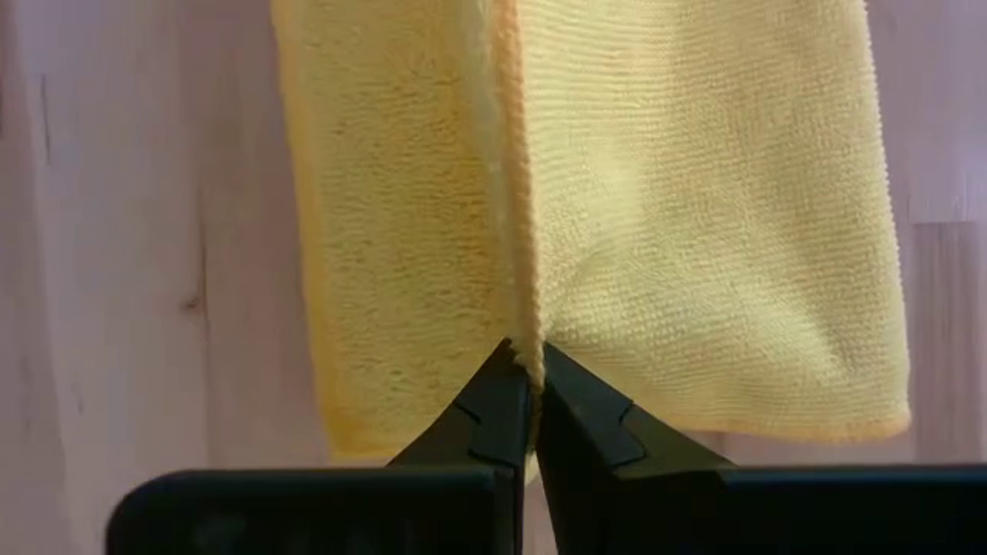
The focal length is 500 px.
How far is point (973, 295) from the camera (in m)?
0.14
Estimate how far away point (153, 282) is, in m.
0.14
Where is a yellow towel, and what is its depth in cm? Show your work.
Location: (711, 216)
Opposite edges: (302, 230), (889, 207)
Size in the image = √((889 − 302)² + (230 − 207)²) = 587 px
Real size ≈ 15.2 cm
Depth = focal length × real size ÷ size in the image = 500 × 15.2 ÷ 587 = 12.9 cm
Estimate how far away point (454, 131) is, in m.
0.12
